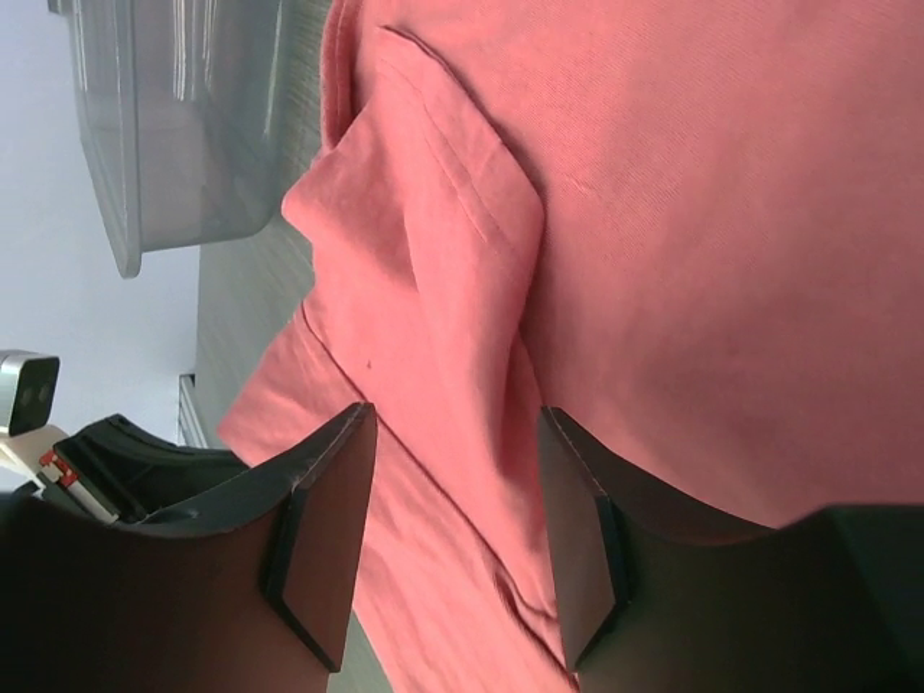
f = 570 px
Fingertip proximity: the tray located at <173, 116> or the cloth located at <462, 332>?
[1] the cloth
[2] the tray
[1]
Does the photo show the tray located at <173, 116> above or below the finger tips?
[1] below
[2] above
[2]
